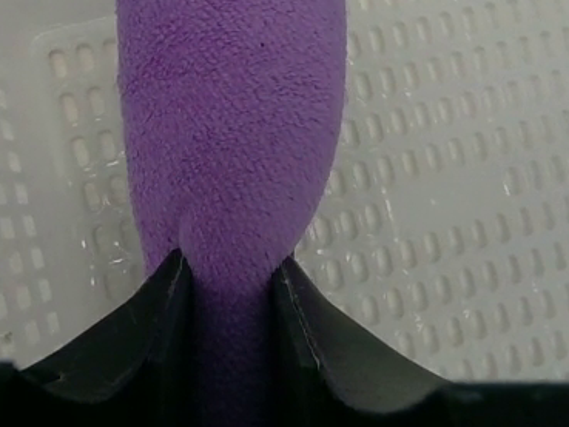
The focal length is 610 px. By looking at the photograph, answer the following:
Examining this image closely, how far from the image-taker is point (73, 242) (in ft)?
0.656

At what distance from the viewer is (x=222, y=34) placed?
0.131 m

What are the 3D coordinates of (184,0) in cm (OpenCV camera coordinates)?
(-2.2, -4.7, 13.0)

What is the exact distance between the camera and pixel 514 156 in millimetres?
236

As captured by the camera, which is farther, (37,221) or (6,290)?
(37,221)

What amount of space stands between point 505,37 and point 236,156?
15.3 cm

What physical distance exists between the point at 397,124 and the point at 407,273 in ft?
0.180

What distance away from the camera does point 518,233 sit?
0.235 m

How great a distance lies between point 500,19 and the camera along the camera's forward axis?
0.237 meters

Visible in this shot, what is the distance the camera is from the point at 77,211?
0.202m

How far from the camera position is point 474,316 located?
9.04 inches

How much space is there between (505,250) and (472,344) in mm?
37

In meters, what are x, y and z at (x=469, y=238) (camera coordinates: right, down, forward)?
(0.068, 0.009, 0.231)

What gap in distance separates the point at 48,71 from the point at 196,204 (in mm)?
107

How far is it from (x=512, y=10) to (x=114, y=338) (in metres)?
0.211

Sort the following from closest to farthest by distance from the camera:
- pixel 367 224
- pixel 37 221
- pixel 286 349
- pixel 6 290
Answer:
pixel 286 349 → pixel 6 290 → pixel 37 221 → pixel 367 224

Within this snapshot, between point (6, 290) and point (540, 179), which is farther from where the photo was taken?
point (540, 179)

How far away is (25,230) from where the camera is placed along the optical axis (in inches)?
7.35

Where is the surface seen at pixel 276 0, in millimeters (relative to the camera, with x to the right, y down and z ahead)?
(-2, -48, 136)

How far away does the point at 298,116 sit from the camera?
5.42 inches

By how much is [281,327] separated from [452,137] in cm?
15.7

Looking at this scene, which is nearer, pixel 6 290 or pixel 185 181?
pixel 185 181

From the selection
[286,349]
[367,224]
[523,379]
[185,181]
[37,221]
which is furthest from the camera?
[367,224]
